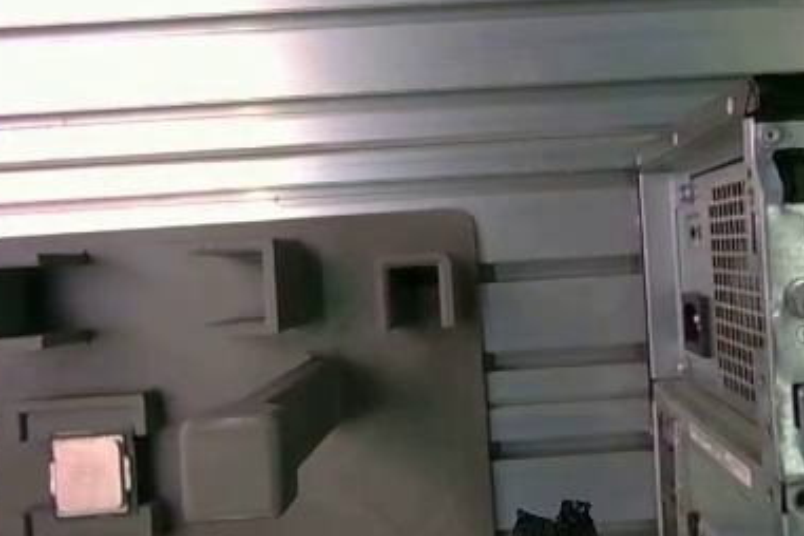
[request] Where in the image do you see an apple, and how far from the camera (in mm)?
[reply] I'd need a view that shows the apple, and this one doesn't.
[request] What width must the gripper clear to close on the cpu? Roughly is fine. Reply in plain English.
[reply] Roughly 34 millimeters.
